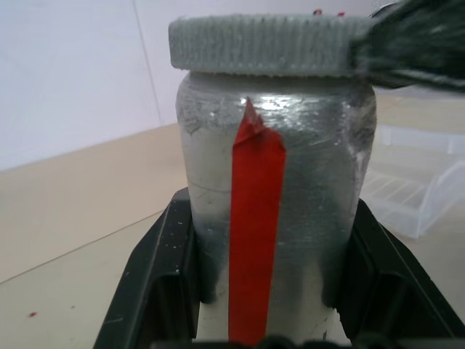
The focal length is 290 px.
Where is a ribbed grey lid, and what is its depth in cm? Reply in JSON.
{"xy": [223, 52], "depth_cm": 5.4}
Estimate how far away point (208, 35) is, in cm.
5.5
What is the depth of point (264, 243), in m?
0.059
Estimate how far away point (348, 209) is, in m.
0.061
